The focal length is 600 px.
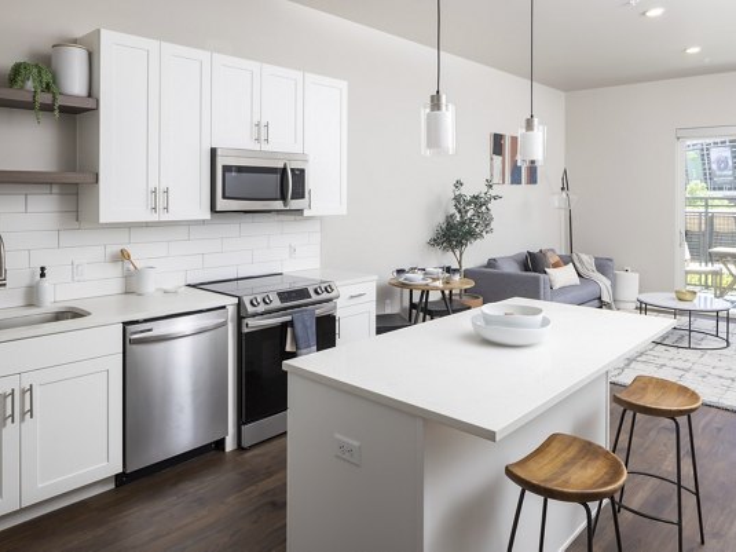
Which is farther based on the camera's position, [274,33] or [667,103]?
[667,103]

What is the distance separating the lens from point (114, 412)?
2860 millimetres

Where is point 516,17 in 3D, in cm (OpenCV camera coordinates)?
(116, -202, 473)

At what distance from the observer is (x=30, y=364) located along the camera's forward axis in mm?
2549

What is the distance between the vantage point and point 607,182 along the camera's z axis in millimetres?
7925

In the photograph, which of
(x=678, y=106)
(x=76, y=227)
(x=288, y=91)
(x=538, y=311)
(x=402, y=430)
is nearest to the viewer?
(x=402, y=430)

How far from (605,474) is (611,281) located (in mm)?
5910

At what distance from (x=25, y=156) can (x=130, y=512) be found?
1.84 m

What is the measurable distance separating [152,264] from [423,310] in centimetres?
230

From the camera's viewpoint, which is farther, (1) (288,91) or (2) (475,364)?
(1) (288,91)

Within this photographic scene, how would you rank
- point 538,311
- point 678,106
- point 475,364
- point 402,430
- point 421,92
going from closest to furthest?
point 402,430
point 475,364
point 538,311
point 421,92
point 678,106

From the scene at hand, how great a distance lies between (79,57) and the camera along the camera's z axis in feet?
9.86

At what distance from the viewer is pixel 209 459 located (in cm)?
334

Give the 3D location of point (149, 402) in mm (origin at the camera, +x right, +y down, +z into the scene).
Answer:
(-1082, 626, 2987)

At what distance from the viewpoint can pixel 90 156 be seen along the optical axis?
3.14m

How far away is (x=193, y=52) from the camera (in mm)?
3399

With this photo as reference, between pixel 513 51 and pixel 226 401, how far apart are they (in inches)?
172

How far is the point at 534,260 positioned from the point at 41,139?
17.0 feet

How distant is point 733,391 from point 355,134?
3501 mm

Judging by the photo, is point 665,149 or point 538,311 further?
point 665,149

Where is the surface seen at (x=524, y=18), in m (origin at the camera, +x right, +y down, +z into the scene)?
(1.23, -2.02, 4.76)

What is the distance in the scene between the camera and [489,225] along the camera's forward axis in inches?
237

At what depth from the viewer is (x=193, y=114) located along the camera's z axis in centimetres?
342
